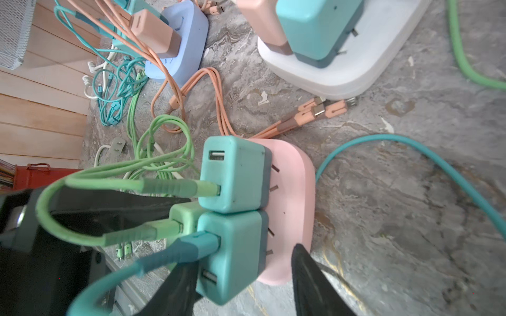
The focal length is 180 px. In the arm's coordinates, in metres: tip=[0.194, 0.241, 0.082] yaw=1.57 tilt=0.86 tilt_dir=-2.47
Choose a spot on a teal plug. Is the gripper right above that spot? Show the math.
Teal plug: pixel (232, 246)
Spot straight below the gripper: (239, 255)
Error right in the image ≈ 0.002 m
Error up in the image ≈ 0.006 m
Image right, in the arm's axes = (cos(yaw), sin(yaw)) = (cos(1.57), sin(1.57)) = (0.001, 1.000)
Image up, in the arm's axes = (-sin(yaw), cos(yaw)) = (-1.000, 0.001)
Move = error right * image right + error up * image up = 0.002 * (0.001, 1.000) + 0.006 * (-1.000, 0.001) = (-0.006, 0.002) m
Target = tip + move = (0.194, 0.241) + (-0.006, 0.002) = (0.188, 0.243) m
Distance to move = sqrt((-0.006)^2 + 0.002^2) = 0.006 m
Lined up (within 0.02 m)? 0.006 < 0.02, so yes
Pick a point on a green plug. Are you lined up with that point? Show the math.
Green plug: pixel (186, 216)
Spot straight below the gripper: (239, 255)
Error right in the image ≈ -0.031 m
Error up in the image ≈ 0.017 m
Image right, in the arm's axes = (cos(yaw), sin(yaw)) = (cos(1.57), sin(1.57)) = (0.001, 1.000)
Image up, in the arm's axes = (-sin(yaw), cos(yaw)) = (-1.000, 0.001)
Move = error right * image right + error up * image up = -0.031 * (0.001, 1.000) + 0.017 * (-1.000, 0.001) = (-0.017, -0.031) m
Target = tip + move = (0.194, 0.241) + (-0.017, -0.031) = (0.177, 0.210) m
Distance to move = sqrt((-0.017)^2 + (-0.031)^2) = 0.035 m
Lined up (within 0.02 m)? 0.035 >= 0.02, so no
